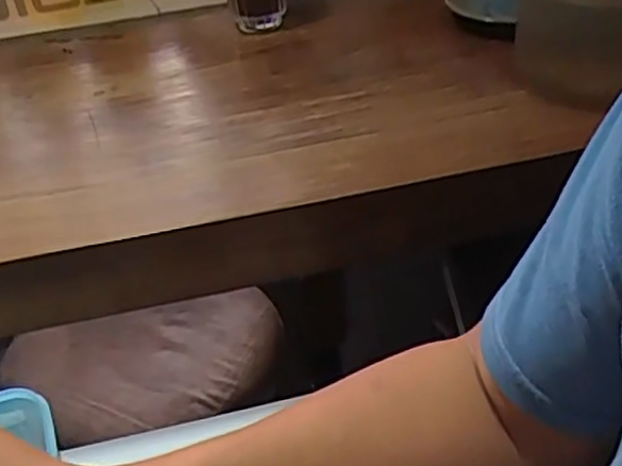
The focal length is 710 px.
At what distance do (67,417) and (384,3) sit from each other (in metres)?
0.605

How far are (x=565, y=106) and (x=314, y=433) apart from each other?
0.391 meters

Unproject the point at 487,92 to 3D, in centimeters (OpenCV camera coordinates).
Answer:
(15.7, -12.5, 63.5)

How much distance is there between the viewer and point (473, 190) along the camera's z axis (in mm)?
568

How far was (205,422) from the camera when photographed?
1.938 feet

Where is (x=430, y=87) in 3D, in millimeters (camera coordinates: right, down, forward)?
(111, -136, 665)

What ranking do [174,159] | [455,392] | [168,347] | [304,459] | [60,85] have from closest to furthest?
[304,459]
[455,392]
[174,159]
[60,85]
[168,347]

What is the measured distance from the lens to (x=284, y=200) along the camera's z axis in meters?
0.533

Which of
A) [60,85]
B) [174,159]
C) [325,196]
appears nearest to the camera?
[325,196]

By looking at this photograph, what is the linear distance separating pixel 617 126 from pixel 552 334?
9.4 cm

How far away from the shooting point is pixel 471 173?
0.551m

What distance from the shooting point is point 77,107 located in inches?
26.97

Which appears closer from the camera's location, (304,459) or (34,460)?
(34,460)

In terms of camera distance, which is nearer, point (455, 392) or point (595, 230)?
point (595, 230)

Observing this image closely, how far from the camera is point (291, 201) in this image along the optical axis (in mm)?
535

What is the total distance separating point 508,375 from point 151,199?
0.312 meters

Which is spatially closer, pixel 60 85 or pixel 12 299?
pixel 12 299

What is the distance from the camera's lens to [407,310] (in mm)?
1325

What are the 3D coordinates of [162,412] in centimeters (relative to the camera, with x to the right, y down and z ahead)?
(-17.5, 21.0, 84.2)

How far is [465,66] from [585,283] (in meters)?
0.422

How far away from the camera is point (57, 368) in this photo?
866 mm

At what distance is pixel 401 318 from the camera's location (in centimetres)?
132.5

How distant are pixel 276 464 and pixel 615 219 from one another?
177 millimetres
